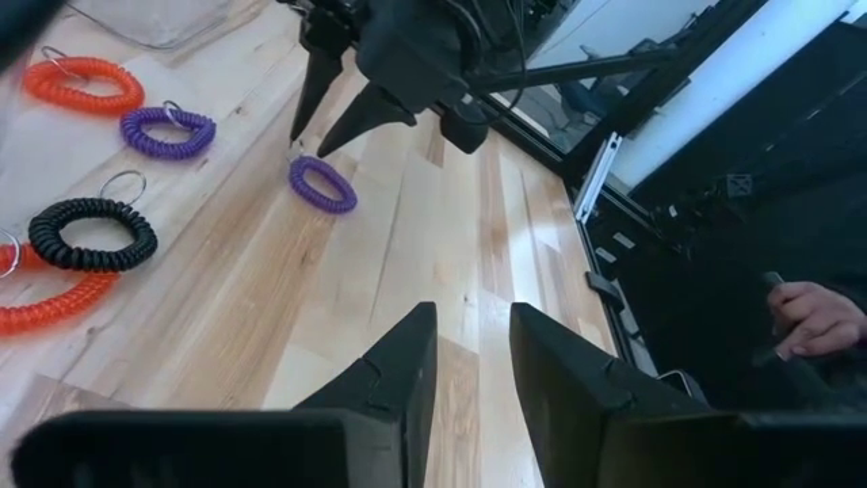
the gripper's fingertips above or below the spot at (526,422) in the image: Above
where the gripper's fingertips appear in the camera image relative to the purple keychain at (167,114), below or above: Below
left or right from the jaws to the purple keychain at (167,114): Left
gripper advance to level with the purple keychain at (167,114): 200 mm
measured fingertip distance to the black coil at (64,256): 181 mm
